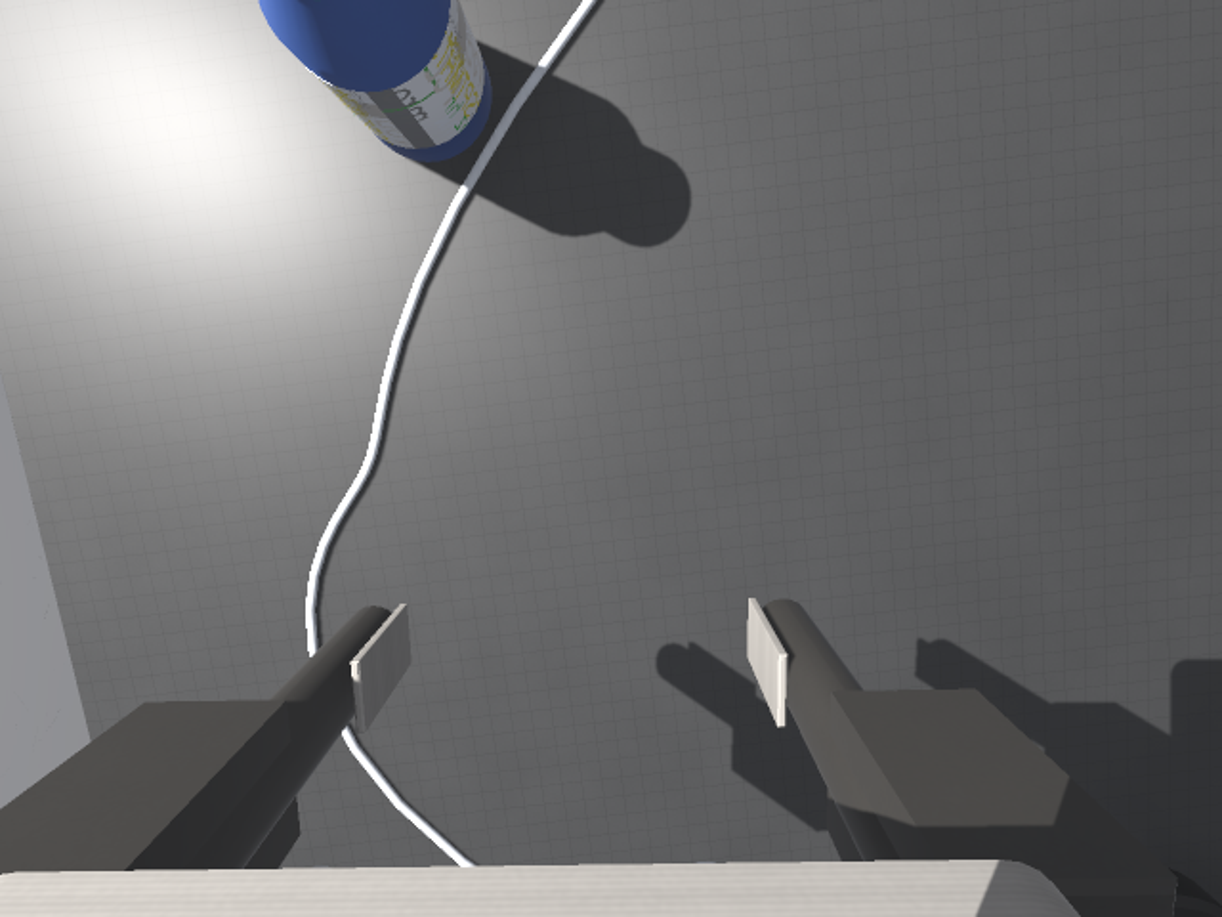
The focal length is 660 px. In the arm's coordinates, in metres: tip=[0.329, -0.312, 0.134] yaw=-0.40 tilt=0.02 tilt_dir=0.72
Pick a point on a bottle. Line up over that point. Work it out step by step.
Bottle: at (394, 67)
Where the gripper would land: (591, 525)
Gap right in the image ≈ -0.045 m
Gap up in the image ≈ 0.136 m
Image right, in the arm's axes = (cos(yaw), sin(yaw)) = (cos(-0.40), sin(-0.40)) = (0.921, -0.389)
Image up, in the arm's axes = (-sin(yaw), cos(yaw)) = (0.389, 0.921)
Move = gap right × image right + gap up × image up = -0.045 × (0.921, -0.389) + 0.136 × (0.389, 0.921) = (0.011, 0.143) m
Target = tip + move = (0.329, -0.312) + (0.011, 0.143) = (0.340, -0.169) m
Distance to move = √(0.011² + 0.143²) = 0.143 m
Lined up to begin with (within 0.02 m)? 0.143 ≥ 0.02, so no
